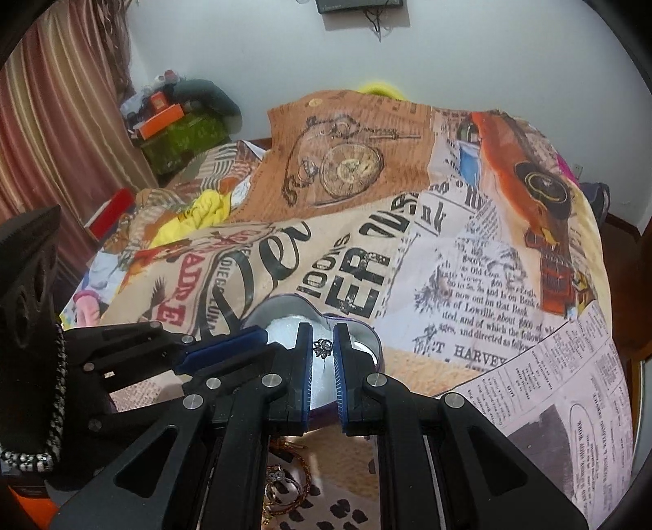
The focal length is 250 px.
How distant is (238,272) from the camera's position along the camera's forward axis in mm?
264

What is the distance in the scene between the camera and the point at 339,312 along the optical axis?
8.37 inches

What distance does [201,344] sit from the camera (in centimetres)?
12.3

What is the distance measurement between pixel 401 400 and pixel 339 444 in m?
0.101

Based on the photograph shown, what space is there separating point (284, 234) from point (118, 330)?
0.215 m

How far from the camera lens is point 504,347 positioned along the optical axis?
151mm

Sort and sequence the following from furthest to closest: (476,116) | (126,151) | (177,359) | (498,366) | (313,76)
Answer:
(126,151) → (313,76) → (476,116) → (498,366) → (177,359)

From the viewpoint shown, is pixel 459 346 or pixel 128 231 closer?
pixel 459 346

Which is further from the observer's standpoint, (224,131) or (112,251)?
(224,131)

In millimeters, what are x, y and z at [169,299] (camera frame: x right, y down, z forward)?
(-174, 35, 256)

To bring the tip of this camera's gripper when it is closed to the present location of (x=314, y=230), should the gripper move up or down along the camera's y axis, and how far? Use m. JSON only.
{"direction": "up", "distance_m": 0.083}

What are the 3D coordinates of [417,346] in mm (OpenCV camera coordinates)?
(75, 58, 174)

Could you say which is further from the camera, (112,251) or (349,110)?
(112,251)

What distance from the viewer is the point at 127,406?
0.513 feet

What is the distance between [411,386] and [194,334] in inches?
8.34

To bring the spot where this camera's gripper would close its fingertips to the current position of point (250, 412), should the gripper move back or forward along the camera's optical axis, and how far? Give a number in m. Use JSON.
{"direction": "back", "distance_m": 0.066}

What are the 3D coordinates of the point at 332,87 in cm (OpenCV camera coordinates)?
(7.4, -97.2, 108.4)

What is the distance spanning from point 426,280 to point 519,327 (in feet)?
0.321

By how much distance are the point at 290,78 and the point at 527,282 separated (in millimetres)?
1462

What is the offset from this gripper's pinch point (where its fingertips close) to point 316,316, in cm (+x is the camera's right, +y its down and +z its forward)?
(-0.3, -0.2, 5.2)

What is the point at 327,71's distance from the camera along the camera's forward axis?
101.5 centimetres

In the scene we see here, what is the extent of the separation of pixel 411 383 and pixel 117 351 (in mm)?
188

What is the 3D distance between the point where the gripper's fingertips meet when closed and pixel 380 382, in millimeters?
56

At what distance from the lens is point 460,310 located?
181mm

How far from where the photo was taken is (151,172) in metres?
1.402

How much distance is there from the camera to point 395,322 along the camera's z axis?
0.193 metres

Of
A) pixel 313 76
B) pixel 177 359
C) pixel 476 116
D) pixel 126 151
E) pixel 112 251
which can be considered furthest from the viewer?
pixel 126 151
